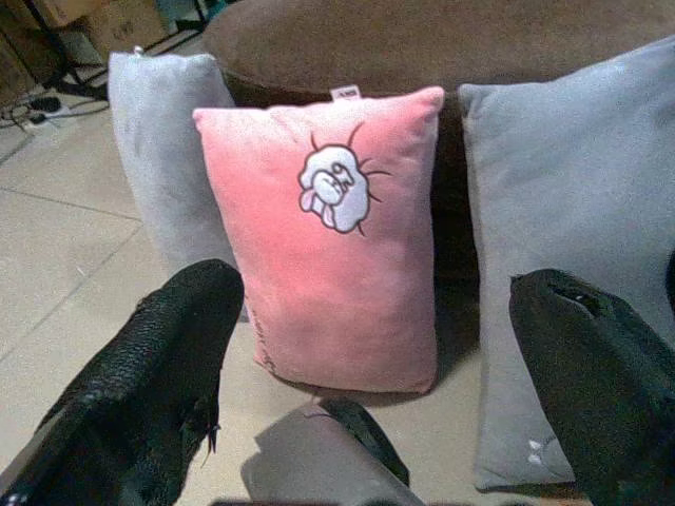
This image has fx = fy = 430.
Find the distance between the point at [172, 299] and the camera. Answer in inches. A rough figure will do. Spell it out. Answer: Three inches.
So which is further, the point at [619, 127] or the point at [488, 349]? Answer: The point at [488, 349].
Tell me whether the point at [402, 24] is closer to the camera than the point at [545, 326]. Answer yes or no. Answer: No.
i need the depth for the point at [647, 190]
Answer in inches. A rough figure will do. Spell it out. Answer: Fourteen inches.
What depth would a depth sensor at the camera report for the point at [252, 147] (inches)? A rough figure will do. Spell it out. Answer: Eighteen inches.
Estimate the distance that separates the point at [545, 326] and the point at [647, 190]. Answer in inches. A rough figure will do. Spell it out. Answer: Fourteen inches.
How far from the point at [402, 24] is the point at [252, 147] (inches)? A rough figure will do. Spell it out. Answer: Eight inches.
